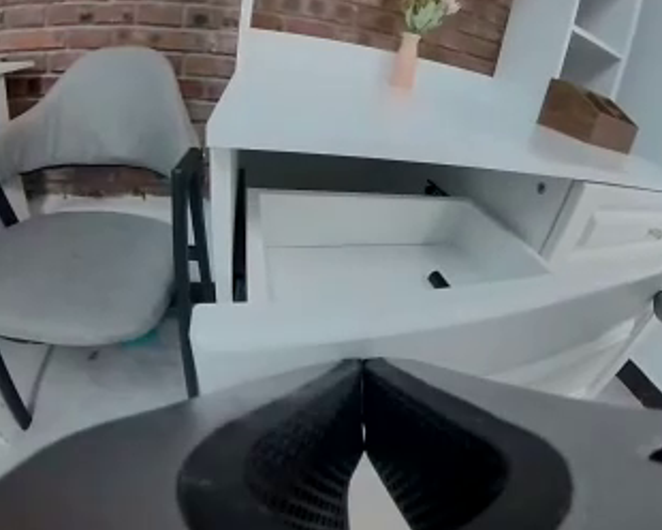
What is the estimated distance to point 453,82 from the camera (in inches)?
30.05

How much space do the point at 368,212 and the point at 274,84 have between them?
22.1cm

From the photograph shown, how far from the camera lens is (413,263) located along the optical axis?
443 mm

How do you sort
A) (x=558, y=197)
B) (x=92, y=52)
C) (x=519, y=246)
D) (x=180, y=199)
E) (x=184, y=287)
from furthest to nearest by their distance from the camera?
(x=92, y=52), (x=184, y=287), (x=180, y=199), (x=519, y=246), (x=558, y=197)

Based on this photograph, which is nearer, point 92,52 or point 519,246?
point 519,246

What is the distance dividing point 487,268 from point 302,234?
268 mm

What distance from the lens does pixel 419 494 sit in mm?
87

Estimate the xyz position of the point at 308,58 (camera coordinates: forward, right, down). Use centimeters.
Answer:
(65.7, -6.0, -47.9)

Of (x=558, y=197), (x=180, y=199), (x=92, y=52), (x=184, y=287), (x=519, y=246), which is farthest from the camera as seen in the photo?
(x=92, y=52)

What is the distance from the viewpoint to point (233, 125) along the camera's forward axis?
0.204 metres

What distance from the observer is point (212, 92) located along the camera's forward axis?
0.734 meters

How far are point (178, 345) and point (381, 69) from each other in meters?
0.970

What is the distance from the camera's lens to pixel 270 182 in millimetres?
571

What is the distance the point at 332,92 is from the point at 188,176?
0.799 feet

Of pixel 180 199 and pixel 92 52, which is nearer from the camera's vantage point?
pixel 180 199

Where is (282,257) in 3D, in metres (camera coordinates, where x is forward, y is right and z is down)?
(0.420, -0.062, -0.009)

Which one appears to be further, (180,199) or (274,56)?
(274,56)

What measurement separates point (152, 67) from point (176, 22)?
6.13 inches

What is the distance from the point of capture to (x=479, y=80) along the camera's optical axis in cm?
77.3

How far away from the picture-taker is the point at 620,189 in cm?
33.2

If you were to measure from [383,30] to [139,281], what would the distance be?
825 millimetres

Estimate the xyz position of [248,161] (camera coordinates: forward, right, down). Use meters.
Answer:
(0.539, -0.147, -0.178)

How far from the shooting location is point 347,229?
44.1 cm
